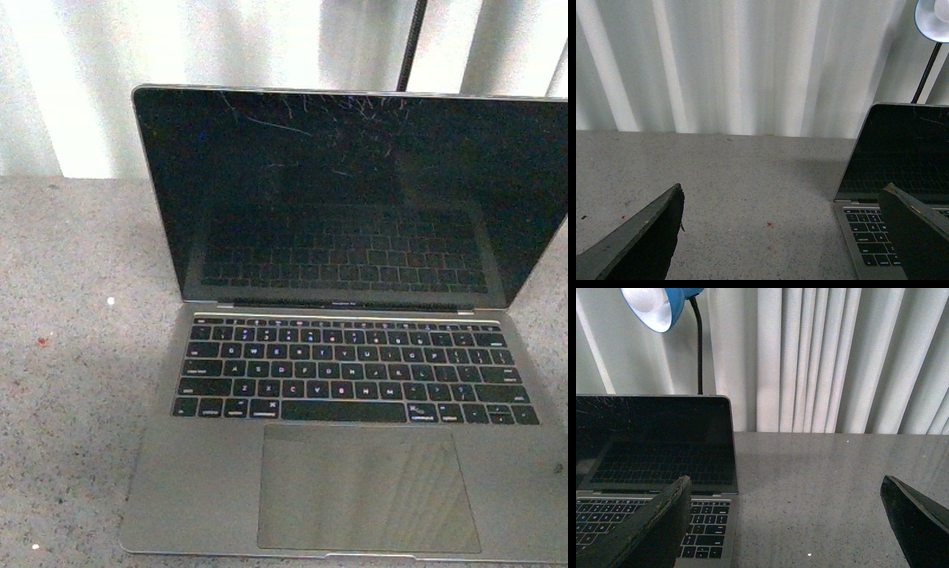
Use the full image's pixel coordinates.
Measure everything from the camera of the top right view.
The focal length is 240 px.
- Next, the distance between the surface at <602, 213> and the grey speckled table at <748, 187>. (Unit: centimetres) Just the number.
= 25.4
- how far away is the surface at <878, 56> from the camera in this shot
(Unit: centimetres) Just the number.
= 53.5
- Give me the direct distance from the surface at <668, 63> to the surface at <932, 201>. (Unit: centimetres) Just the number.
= 59.8
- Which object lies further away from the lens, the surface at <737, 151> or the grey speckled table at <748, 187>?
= surface at <737, 151>
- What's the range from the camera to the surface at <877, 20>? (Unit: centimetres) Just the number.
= 50.0
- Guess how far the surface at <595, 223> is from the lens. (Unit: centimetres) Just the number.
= 37.3
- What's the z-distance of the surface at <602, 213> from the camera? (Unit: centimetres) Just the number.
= 38.9
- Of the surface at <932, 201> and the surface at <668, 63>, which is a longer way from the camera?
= surface at <668, 63>
